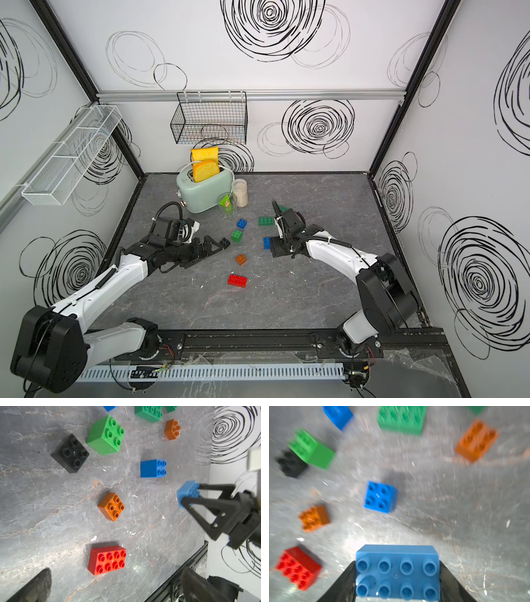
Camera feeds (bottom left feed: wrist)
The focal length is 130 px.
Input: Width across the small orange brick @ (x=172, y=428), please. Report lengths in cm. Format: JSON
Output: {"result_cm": 4.1}
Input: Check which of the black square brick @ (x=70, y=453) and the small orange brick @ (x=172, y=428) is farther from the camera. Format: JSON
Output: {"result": "small orange brick"}
